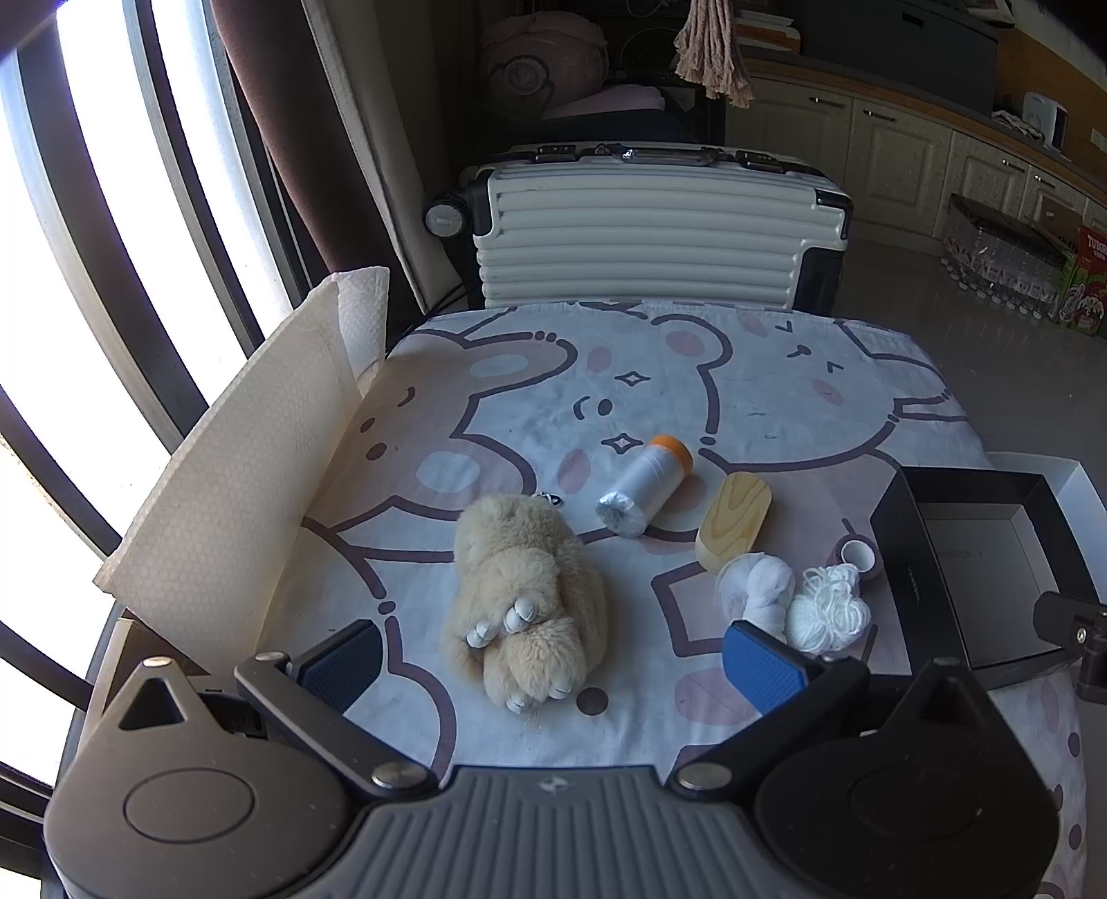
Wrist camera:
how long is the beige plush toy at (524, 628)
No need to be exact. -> 0.15 meters
